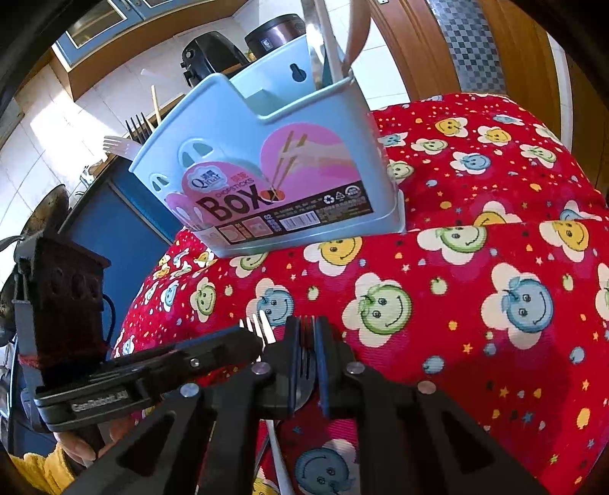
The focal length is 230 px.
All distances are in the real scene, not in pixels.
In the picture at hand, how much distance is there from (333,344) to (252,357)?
0.059 m

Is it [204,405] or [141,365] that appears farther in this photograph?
[141,365]

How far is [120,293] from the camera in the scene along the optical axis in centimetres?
50.0

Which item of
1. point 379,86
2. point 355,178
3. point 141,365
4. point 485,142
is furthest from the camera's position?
point 379,86

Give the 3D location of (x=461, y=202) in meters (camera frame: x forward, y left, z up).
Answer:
(0.134, -0.110, 0.044)

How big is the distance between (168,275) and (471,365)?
1.085 feet

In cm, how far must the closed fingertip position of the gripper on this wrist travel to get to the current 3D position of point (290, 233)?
6.8

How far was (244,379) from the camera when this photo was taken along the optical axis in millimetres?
72

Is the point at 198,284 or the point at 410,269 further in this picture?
the point at 198,284

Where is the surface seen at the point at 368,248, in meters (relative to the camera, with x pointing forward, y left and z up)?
(0.134, -0.037, 0.009)

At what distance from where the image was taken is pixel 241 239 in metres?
0.184

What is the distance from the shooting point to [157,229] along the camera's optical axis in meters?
0.558

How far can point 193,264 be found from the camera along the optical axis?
0.908 ft

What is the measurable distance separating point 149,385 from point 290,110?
14.3 centimetres

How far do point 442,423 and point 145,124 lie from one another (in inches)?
28.76

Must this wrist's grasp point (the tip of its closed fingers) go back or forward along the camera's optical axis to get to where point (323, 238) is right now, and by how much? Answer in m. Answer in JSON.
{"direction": "forward", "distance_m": 0.030}

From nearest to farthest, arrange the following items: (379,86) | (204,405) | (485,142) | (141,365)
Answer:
(204,405)
(141,365)
(485,142)
(379,86)

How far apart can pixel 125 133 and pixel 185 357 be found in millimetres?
1182

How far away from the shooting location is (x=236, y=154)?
116 mm

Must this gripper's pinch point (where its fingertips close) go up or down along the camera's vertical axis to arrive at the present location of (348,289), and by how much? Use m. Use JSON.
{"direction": "up", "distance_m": 0.023}

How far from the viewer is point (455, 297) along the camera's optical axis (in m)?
0.092

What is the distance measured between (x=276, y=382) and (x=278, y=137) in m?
0.110

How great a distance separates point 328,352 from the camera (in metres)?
0.089

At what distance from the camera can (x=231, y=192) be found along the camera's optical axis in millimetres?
139

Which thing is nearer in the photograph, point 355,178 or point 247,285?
point 355,178

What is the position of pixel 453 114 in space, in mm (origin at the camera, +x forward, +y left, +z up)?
(191, -173, 176)

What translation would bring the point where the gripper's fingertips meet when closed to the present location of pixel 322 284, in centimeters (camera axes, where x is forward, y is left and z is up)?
(1.1, -0.9, 2.4)
